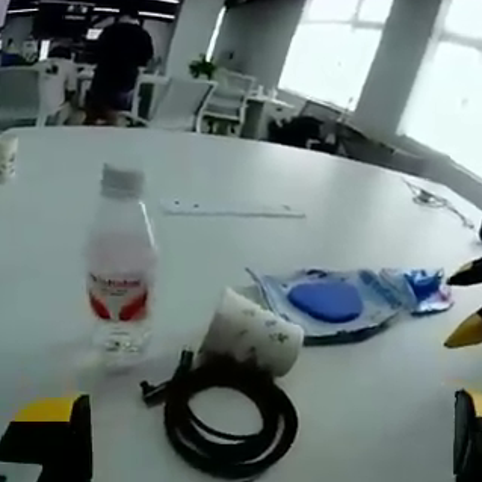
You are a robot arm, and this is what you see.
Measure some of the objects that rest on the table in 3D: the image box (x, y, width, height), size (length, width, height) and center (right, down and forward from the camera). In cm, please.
1. coiled black cable: [144, 352, 155, 130]; [10.9, 10.7, 1.6]; [-1.2, 14.4, 23.7] cm

